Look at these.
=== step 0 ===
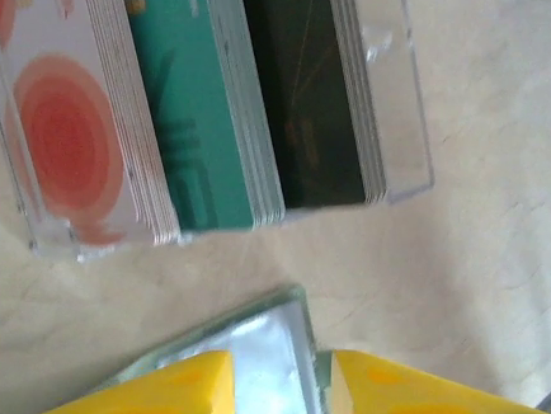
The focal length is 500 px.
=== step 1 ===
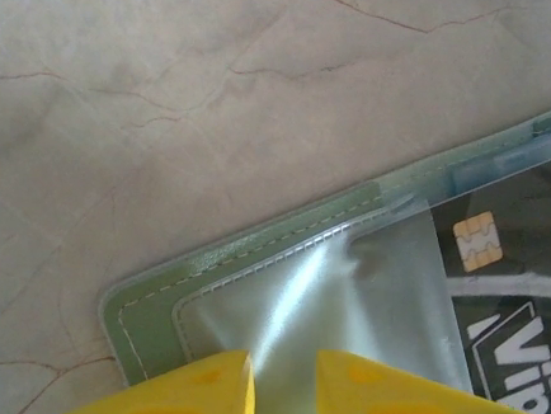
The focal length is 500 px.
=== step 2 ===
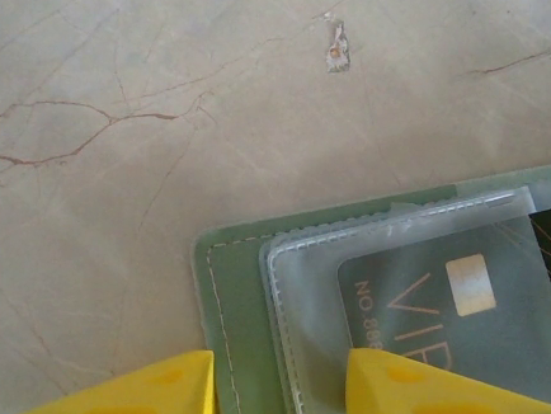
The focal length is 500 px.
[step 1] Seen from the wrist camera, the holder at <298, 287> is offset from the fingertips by 3 mm to the right.
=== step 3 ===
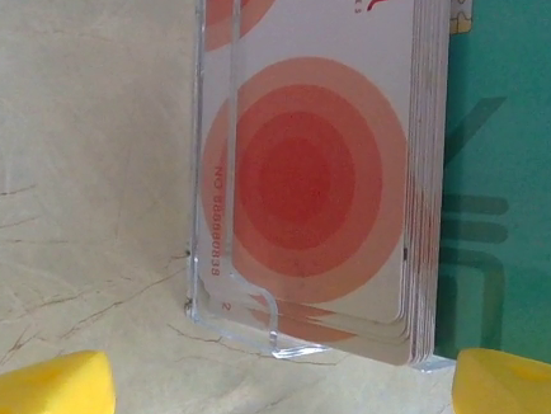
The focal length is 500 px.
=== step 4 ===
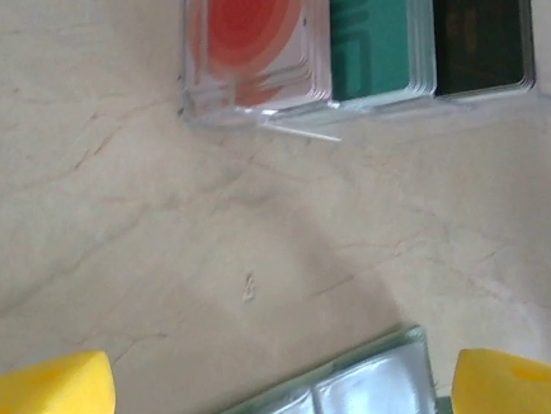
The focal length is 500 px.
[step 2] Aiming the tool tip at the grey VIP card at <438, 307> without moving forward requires 31 mm to the right and 8 mm up.
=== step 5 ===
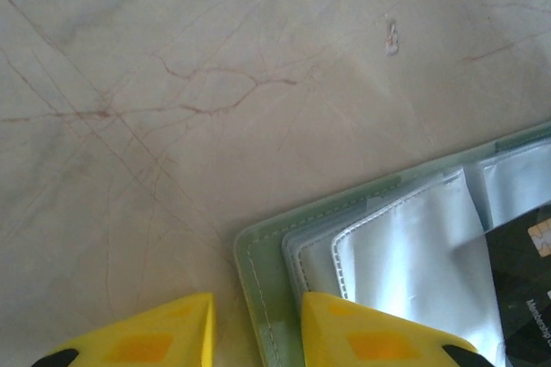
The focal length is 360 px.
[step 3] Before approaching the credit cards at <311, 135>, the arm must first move 6 mm to the right and 36 mm up.
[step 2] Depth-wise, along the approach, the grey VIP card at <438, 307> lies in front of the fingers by 10 mm.
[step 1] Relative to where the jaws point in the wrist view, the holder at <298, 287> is 11 mm up.
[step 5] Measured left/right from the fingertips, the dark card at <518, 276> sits 83 mm to the right.
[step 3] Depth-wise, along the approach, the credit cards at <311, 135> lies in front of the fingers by 32 mm.
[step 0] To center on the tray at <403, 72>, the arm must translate right.
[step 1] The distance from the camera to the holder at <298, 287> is 100 mm.
